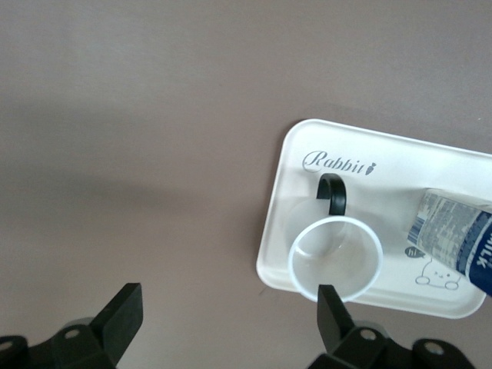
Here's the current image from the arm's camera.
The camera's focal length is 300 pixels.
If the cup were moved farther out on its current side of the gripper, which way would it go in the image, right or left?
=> right
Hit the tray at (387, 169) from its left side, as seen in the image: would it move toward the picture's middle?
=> no
